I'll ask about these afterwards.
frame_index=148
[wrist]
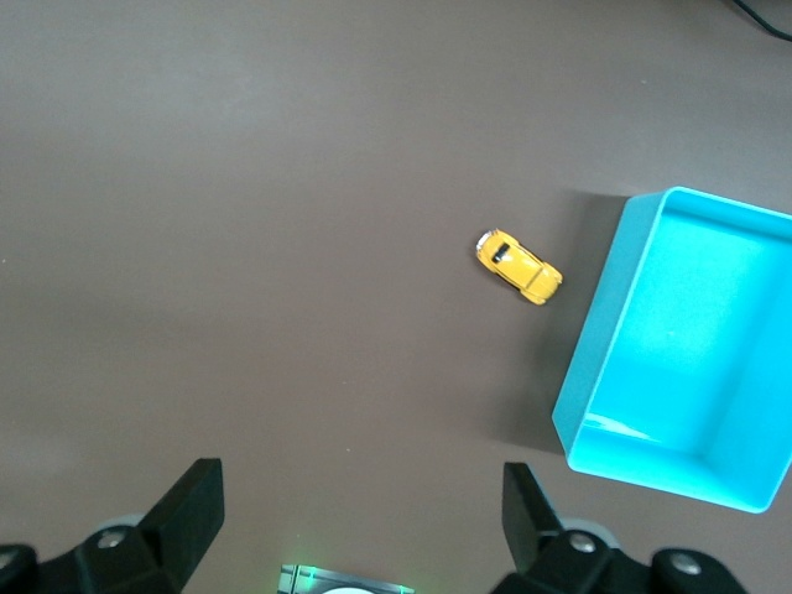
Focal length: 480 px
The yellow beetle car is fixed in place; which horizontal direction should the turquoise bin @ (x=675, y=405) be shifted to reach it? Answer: left
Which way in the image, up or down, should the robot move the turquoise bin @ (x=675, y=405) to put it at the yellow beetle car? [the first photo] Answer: up
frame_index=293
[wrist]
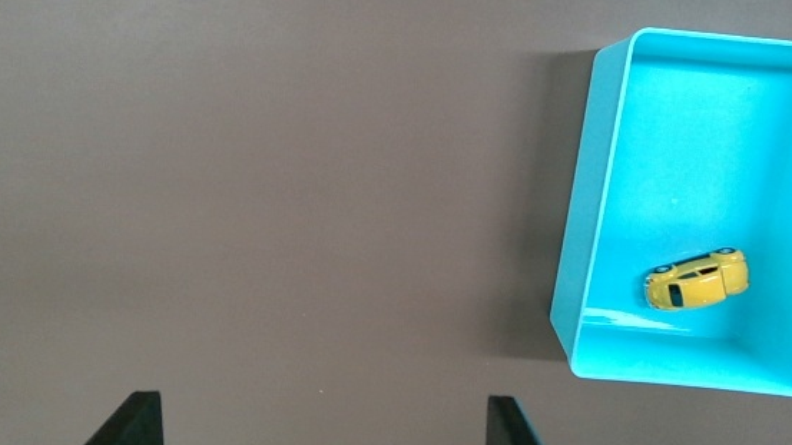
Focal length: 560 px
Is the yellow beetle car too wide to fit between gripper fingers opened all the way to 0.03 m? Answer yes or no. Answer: Yes
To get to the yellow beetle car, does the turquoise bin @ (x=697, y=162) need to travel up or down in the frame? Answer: down
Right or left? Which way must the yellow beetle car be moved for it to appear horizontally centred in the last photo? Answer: left
